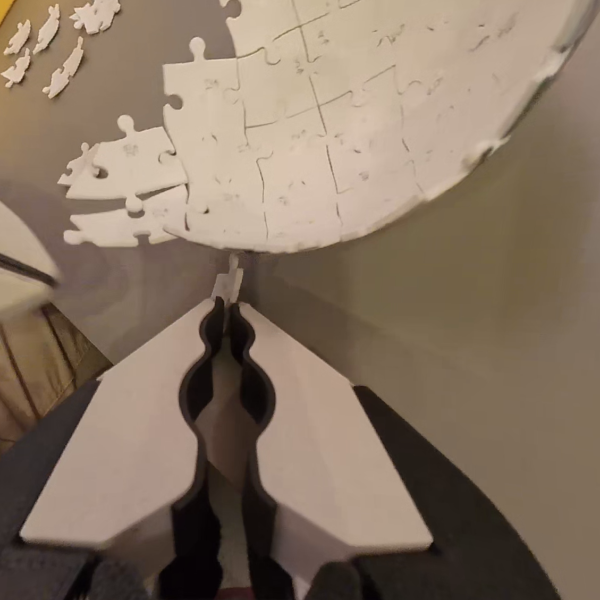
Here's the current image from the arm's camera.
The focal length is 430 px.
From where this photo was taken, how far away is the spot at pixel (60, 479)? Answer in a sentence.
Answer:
The scene depth at the spot at pixel (60, 479) is 6.4 cm.
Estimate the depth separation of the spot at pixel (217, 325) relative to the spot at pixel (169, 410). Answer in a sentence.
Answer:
The spot at pixel (217, 325) sits deeper in the scene than the spot at pixel (169, 410), by 3.8 cm.
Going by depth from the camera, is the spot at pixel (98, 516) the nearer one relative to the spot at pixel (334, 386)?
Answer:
yes
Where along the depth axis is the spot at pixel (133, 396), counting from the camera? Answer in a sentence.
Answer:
From the viewpoint of this photo, the spot at pixel (133, 396) is 8.4 cm away.
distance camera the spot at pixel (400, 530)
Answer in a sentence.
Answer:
Measured from the camera, the spot at pixel (400, 530) is 6.6 cm away.
